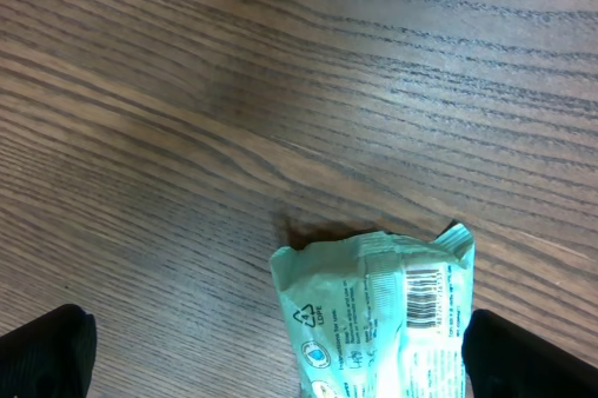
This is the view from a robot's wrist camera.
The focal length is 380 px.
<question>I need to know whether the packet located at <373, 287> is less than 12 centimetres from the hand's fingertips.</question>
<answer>Yes.</answer>
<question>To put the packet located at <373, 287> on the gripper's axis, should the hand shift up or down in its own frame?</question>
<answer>Down.</answer>
